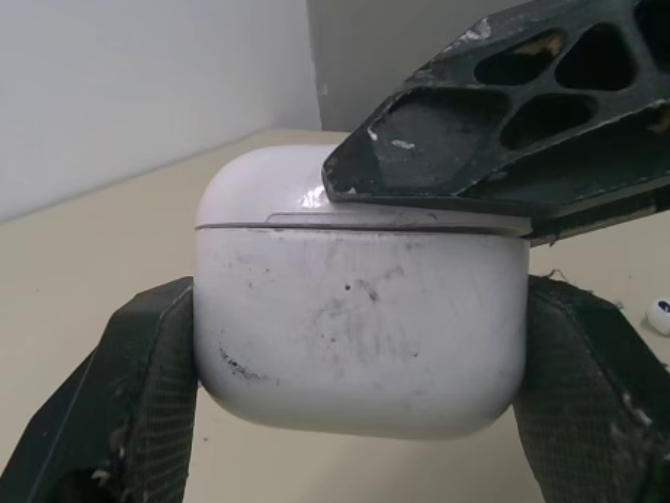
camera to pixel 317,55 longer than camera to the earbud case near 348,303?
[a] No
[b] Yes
b
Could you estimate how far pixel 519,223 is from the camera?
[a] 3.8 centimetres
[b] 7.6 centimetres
b
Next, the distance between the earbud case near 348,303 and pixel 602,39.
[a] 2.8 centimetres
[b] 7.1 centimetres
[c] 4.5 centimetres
c
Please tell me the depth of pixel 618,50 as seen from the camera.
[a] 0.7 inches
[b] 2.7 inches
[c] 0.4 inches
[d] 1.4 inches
b
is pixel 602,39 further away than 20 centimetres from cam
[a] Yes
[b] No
b
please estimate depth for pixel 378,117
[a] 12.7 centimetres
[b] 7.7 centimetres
b
